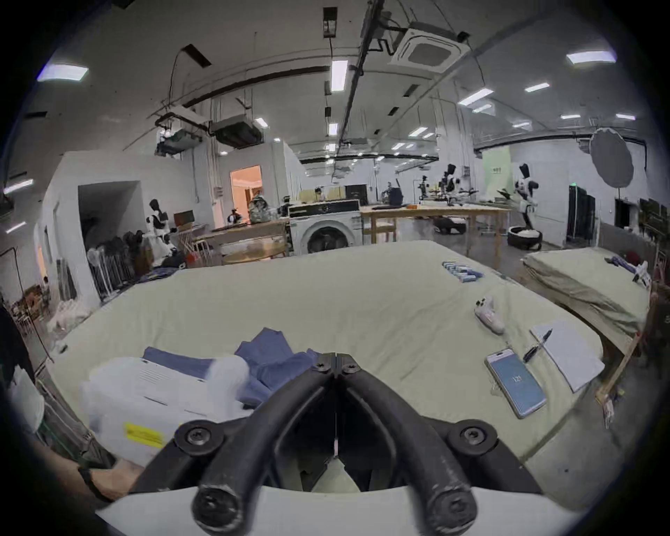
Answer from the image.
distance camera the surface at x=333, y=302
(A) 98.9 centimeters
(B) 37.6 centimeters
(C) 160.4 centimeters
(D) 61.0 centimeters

D

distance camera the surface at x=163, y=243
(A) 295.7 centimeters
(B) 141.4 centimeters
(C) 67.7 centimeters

A

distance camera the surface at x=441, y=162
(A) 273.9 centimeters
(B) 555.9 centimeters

B

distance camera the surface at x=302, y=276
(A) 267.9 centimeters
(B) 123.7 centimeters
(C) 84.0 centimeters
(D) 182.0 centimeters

C

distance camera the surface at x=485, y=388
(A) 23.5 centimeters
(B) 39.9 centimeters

A

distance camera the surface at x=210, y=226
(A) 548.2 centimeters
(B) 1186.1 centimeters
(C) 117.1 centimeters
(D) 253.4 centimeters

A

